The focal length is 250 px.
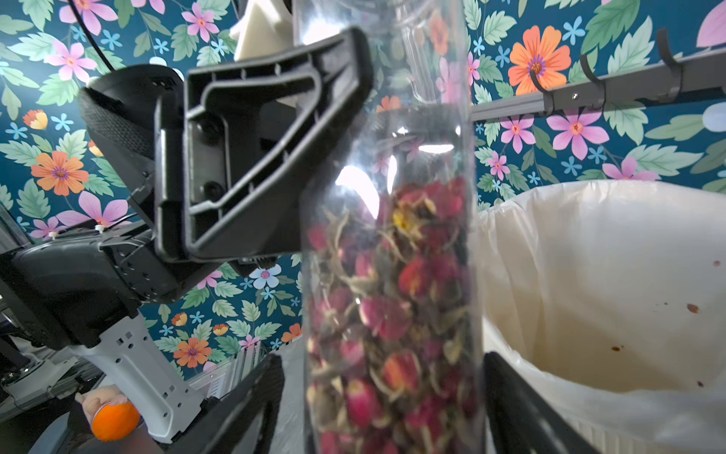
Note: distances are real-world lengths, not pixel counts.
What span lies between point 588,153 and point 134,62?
3.023ft

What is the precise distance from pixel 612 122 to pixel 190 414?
75.5 centimetres

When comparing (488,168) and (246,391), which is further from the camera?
(488,168)

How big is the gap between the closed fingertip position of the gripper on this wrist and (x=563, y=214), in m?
0.34

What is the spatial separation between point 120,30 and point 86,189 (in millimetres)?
327

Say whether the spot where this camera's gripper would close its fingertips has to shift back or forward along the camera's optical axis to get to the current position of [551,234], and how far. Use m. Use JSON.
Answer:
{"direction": "forward", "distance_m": 0.242}

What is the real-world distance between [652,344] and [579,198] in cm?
16.6

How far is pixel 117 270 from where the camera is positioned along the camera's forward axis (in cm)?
20.3

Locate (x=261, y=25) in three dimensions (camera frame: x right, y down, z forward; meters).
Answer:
(-0.056, -0.090, 0.125)

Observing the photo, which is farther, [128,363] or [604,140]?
[604,140]

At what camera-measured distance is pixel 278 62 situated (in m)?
0.07

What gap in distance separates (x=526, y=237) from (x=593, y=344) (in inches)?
6.48

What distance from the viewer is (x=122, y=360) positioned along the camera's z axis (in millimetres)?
317

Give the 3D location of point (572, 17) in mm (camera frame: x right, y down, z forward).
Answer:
(293, -283, 377)

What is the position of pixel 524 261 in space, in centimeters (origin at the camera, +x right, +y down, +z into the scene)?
(20.5, 5.2, 34.9)

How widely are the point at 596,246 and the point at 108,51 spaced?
0.94m

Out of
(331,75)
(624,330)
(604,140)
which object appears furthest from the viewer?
(604,140)

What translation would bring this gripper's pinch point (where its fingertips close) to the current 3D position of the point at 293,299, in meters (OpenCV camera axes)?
(-0.252, 0.177, 0.694)

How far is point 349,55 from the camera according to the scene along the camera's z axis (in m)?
0.06

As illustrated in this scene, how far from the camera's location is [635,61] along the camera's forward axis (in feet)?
1.09

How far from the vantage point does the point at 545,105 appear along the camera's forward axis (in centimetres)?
43.1

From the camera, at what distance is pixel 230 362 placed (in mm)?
747

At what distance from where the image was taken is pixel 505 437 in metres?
0.08

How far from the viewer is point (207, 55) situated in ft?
1.94

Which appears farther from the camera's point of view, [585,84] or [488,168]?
[488,168]

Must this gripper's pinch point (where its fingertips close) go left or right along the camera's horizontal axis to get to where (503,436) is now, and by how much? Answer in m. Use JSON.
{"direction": "right", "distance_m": 0.039}

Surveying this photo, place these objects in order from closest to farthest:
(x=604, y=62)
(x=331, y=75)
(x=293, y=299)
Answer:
(x=331, y=75) < (x=604, y=62) < (x=293, y=299)
